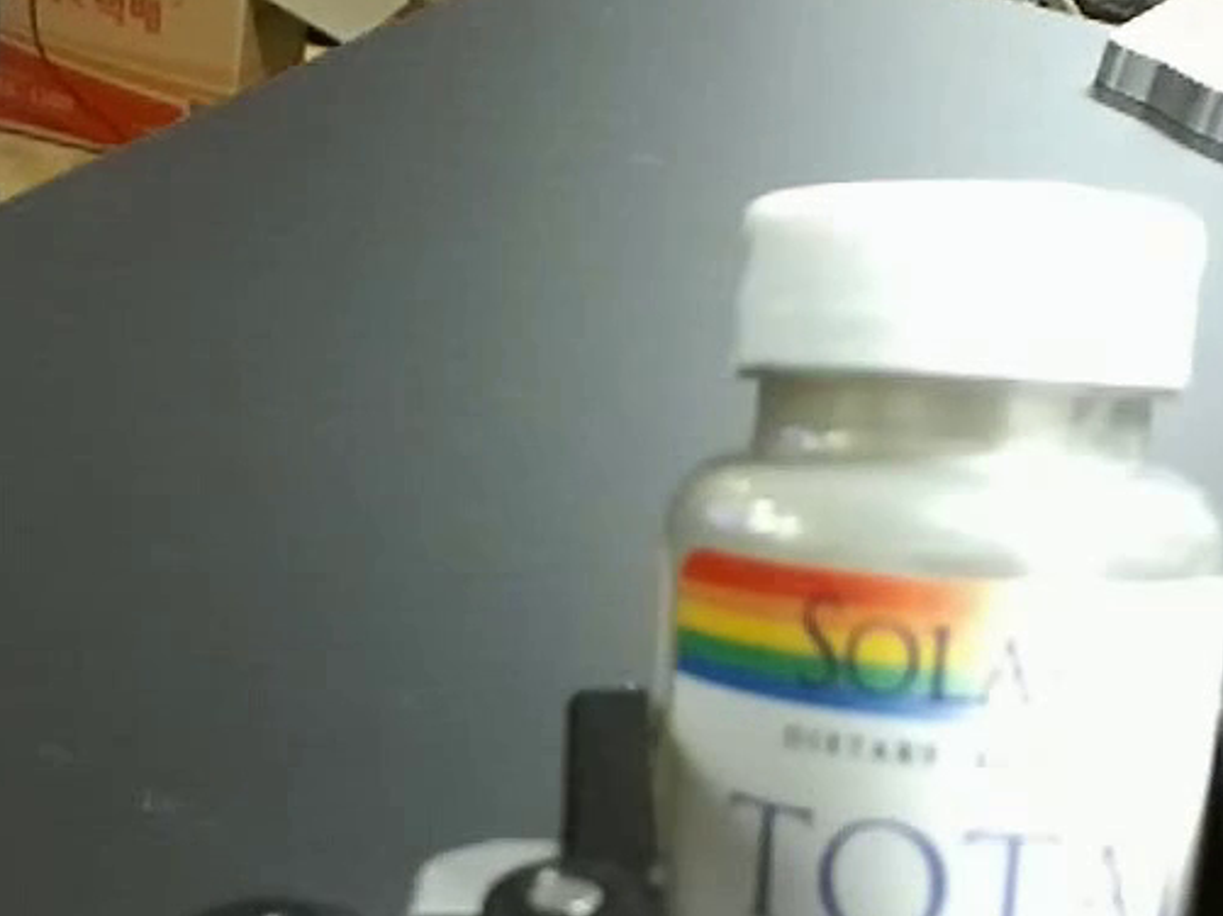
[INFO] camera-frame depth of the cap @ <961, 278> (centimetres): 14
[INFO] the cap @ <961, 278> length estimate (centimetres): 4
